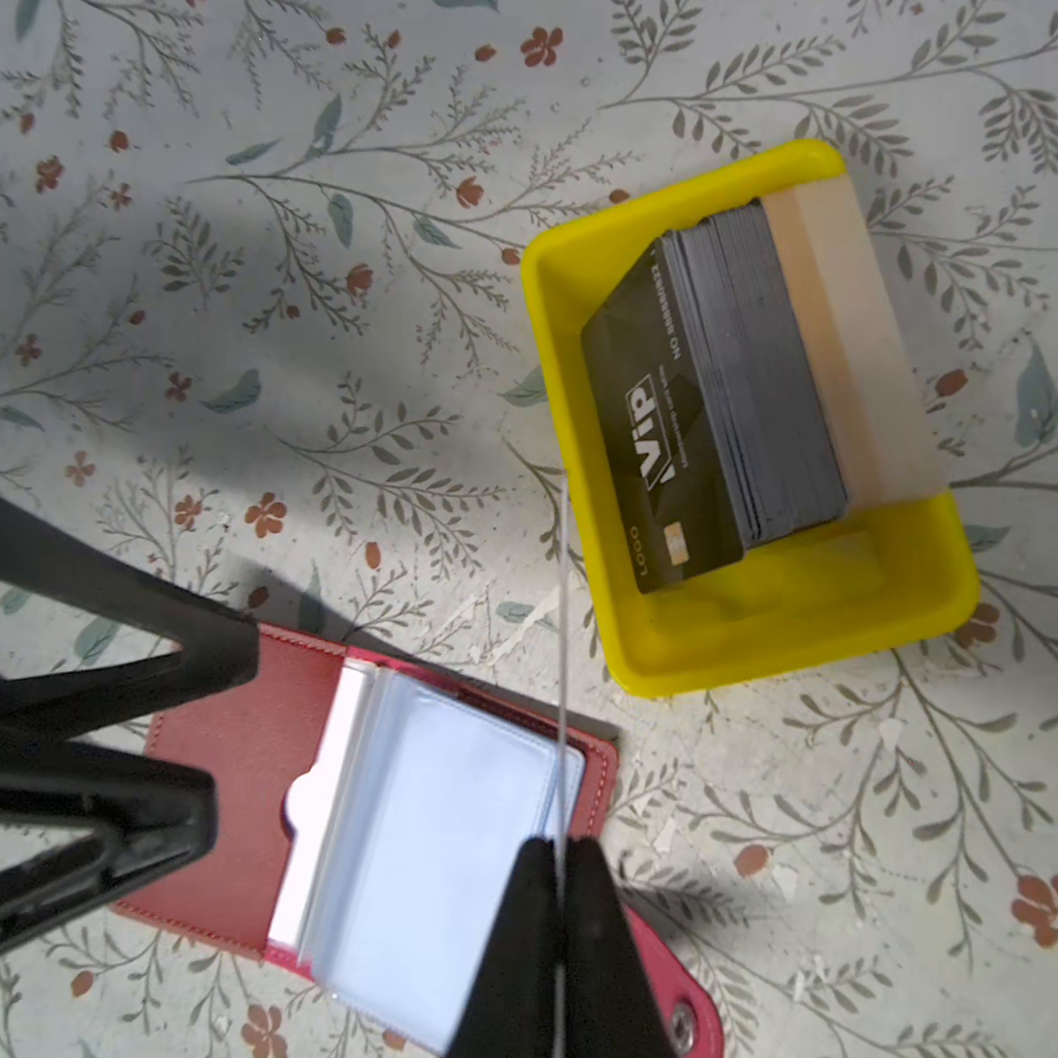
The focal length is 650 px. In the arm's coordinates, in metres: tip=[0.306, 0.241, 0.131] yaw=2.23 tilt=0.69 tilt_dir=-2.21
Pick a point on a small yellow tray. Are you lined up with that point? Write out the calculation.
Small yellow tray: pixel (870, 582)
Going straight down, the gripper lands at: (652, 753)
Error right in the picture ≈ 0.068 m
Error up in the picture ≈ 0.050 m
Picture right, in the arm's axes = (cos(yaw), sin(yaw)) = (cos(2.23), sin(2.23)) = (-0.612, 0.790)
Picture up, in the arm's axes = (-sin(yaw), cos(yaw)) = (-0.790, -0.612)
Move = error right × picture right + error up × picture up = 0.068 × (-0.612, 0.790) + 0.050 × (-0.790, -0.612) = (-0.081, 0.023) m
Goal = tip + move = (0.306, 0.241) + (-0.081, 0.023) = (0.225, 0.264) m
Length of the move = √((-0.081)² + 0.023²) = 0.084 m
Lined up (within 0.02 m)? 0.084 ≥ 0.02, so no
